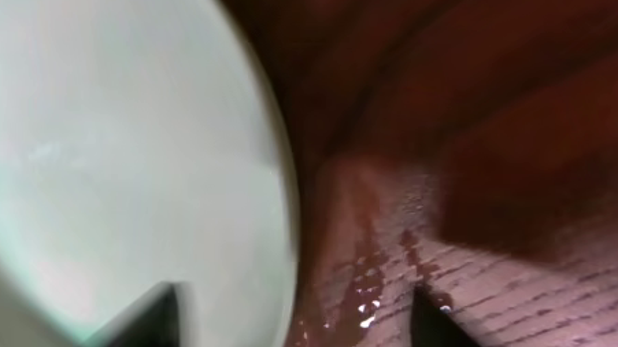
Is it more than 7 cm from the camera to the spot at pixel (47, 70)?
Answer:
Yes
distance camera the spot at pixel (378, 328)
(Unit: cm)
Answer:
12.5 cm
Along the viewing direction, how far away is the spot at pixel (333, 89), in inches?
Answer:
4.4 in
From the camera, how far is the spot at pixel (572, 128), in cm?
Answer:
9.3 cm
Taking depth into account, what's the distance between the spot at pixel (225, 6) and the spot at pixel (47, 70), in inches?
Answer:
3.1 in
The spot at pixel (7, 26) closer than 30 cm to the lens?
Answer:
Yes
